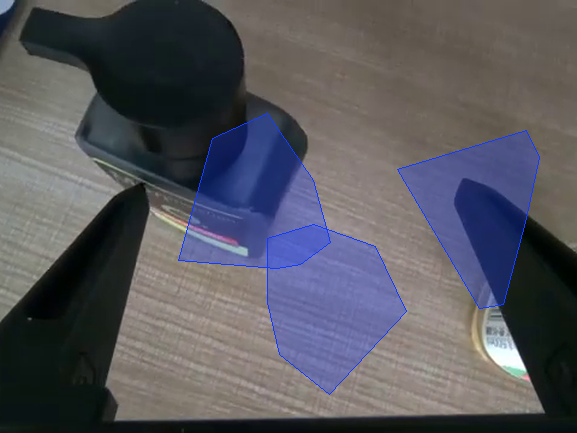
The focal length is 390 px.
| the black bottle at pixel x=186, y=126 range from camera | 8 centimeters |
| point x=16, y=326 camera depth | 7 centimeters |
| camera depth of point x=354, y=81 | 24 centimeters |
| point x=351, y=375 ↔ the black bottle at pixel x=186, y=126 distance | 16 centimeters |
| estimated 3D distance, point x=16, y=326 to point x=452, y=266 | 20 centimeters |
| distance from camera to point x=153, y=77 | 8 centimeters |
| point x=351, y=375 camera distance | 20 centimeters |
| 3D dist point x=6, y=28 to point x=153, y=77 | 21 centimeters |
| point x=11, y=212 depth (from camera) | 20 centimeters |
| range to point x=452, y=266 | 22 centimeters |
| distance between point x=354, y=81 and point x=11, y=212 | 21 centimeters |
